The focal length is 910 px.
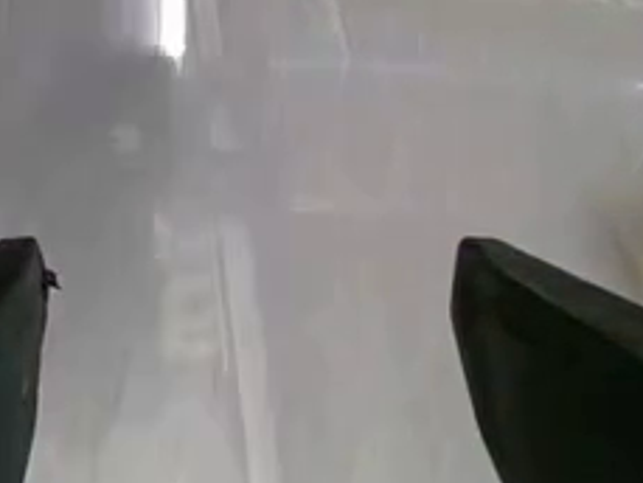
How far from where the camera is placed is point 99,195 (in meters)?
0.35

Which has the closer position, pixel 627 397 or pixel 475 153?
pixel 627 397

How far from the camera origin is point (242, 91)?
0.41 meters

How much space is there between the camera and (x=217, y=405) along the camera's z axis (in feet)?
1.05

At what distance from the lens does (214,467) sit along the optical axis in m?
0.31

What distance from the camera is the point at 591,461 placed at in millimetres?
86

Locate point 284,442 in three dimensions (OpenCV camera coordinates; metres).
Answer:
(-0.014, 0.067, 0.319)

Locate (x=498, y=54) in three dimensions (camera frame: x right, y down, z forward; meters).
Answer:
(0.085, -0.093, 0.467)

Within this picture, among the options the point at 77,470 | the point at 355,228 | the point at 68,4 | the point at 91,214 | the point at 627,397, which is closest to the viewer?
the point at 627,397

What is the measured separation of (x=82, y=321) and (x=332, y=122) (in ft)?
0.49

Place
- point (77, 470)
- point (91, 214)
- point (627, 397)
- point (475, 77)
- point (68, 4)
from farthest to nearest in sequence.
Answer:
point (475, 77), point (68, 4), point (91, 214), point (77, 470), point (627, 397)

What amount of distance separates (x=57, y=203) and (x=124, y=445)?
100 mm

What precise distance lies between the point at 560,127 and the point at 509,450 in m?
0.37

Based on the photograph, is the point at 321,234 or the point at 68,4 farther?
the point at 68,4

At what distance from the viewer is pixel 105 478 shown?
0.965 feet

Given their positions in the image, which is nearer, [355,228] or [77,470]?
[77,470]

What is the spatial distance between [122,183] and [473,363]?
27.5 centimetres

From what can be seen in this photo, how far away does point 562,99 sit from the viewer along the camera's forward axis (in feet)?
1.50

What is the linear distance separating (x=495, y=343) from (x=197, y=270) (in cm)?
25.6

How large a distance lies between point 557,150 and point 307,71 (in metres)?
0.12

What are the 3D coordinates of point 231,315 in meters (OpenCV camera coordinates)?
(-0.034, 0.027, 0.341)

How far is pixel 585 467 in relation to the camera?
8.7cm

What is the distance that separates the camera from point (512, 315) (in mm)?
97
